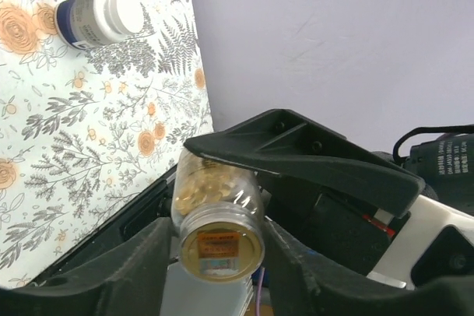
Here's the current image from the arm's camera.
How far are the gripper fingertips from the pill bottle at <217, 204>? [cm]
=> 1.6 centimeters
